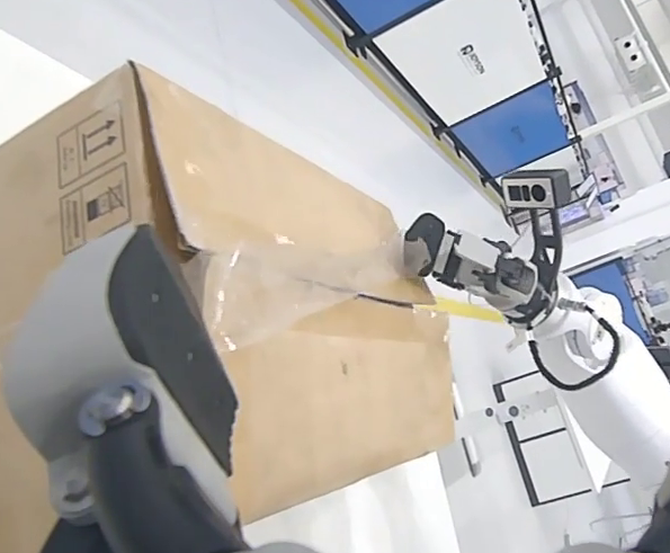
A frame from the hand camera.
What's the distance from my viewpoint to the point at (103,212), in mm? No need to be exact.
approximately 290 millimeters
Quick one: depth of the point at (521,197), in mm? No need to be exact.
approximately 512 millimeters
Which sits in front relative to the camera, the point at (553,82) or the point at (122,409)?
the point at (122,409)
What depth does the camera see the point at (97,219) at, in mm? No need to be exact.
approximately 292 millimeters
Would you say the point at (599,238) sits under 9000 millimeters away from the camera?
yep
